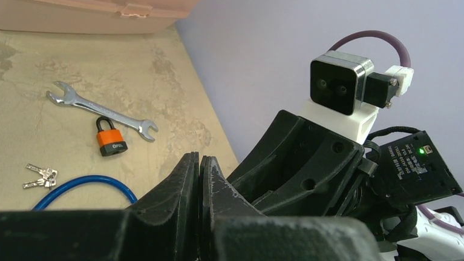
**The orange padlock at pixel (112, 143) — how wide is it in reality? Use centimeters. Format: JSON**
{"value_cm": 3.8}

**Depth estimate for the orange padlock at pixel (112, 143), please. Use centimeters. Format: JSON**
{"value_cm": 45.2}

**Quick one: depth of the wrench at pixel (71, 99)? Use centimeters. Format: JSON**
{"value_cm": 44.1}

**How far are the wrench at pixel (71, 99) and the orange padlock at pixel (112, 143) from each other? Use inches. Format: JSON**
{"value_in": 4.0}

